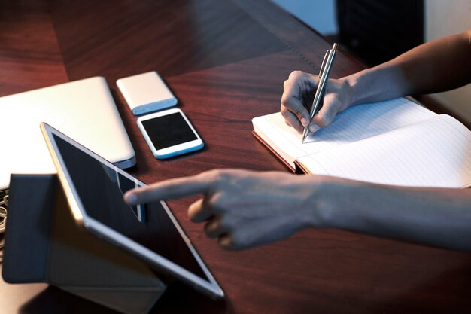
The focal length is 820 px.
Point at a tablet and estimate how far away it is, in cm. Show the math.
Location: (122, 217)
Opposite edges: (41, 127), (221, 297)
Size in the image = sqrt((221 - 41)**2 + (297 - 127)**2) = 248 px
Real size ~ 24.4 cm
Distance from the camera = focal length * real size / size in the image = 820 * 24.4 / 248 = 80.7 cm
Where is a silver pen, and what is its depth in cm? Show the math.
Location: (321, 84)
Opposite edges: (303, 142), (334, 44)
Size in the image = sqrt((334 - 303)**2 + (142 - 44)**2) = 103 px
Real size ~ 12.6 cm
Distance from the camera = focal length * real size / size in the image = 820 * 12.6 / 103 = 100.3 cm
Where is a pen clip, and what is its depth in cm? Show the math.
Location: (323, 63)
Opposite edges: (319, 77), (329, 49)
Size in the image = sqrt((329 - 319)**2 + (77 - 49)**2) = 30 px
Real size ~ 3.8 cm
Distance from the camera = focal length * real size / size in the image = 820 * 3.8 / 30 = 103.9 cm
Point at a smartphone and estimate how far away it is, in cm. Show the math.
Location: (169, 133)
Opposite edges: (138, 121), (202, 146)
Size in the image = sqrt((202 - 138)**2 + (146 - 121)**2) = 69 px
Real size ~ 8.8 cm
Distance from the camera = focal length * real size / size in the image = 820 * 8.8 / 69 = 104.6 cm
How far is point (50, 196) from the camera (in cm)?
81.0
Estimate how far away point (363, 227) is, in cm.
79.3
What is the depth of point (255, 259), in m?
0.854
